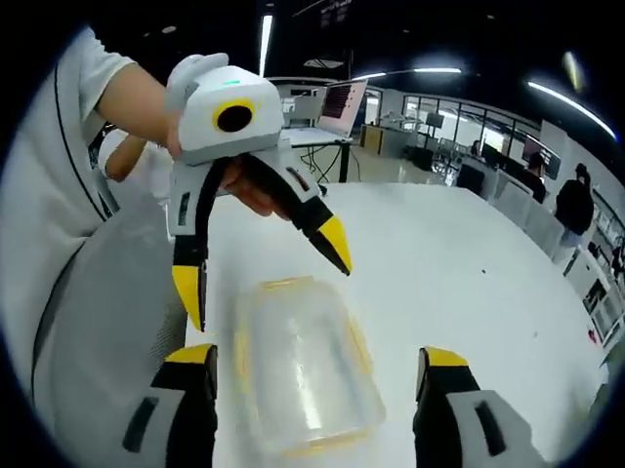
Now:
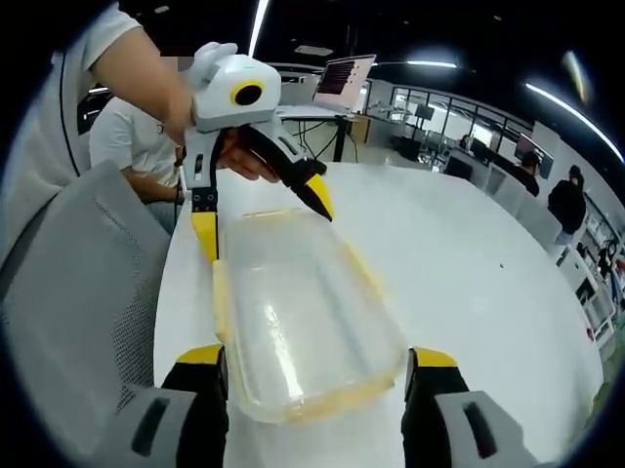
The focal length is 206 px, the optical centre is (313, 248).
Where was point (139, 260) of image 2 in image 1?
hidden
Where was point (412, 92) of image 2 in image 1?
[422, 99]
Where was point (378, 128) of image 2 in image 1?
[391, 138]
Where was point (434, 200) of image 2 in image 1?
[425, 213]
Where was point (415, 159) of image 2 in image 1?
[429, 168]
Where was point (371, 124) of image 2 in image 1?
[384, 135]
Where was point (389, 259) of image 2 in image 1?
[367, 267]
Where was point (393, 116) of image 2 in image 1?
[405, 126]
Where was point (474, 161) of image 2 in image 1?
[485, 167]
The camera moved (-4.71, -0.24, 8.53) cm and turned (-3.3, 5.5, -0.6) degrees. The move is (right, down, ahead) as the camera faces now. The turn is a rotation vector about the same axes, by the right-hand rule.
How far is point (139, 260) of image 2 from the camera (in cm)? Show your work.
In image 1: hidden, so can't triangulate
Depth ≈ 19.6 cm
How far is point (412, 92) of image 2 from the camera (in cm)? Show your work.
In image 1: (422, 99)
Lens distortion: too large to triangulate
Depth ≈ 421.0 cm
